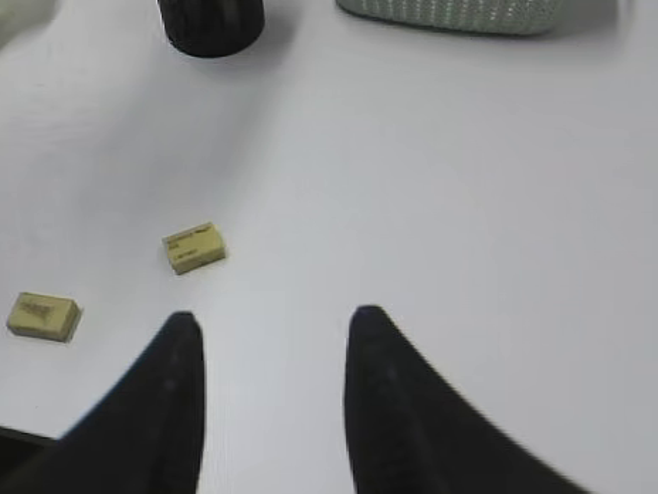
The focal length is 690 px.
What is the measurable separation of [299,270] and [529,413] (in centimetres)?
13.7

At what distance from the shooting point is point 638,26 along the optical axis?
50.4 centimetres

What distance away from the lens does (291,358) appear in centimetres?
35.9

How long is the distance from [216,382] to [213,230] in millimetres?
88

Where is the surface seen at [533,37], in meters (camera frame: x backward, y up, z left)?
(-0.500, 0.148, -0.144)

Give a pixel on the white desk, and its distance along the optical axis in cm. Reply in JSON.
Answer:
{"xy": [464, 217], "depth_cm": 40.9}

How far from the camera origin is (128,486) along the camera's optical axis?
7.0 centimetres

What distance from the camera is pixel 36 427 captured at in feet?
1.110

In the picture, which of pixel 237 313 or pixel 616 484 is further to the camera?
pixel 237 313

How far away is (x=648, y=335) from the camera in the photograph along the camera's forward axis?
1.202ft

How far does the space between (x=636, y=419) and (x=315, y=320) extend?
15.9 cm

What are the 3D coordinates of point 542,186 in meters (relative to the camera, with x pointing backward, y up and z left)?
(-0.422, 0.036, -0.126)

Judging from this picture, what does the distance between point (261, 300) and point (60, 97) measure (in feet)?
0.721

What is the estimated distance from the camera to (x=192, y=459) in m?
0.105

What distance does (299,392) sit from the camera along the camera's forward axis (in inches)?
13.73

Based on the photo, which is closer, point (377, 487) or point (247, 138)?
point (377, 487)

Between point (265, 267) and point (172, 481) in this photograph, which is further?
point (265, 267)

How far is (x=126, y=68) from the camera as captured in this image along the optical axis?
487mm
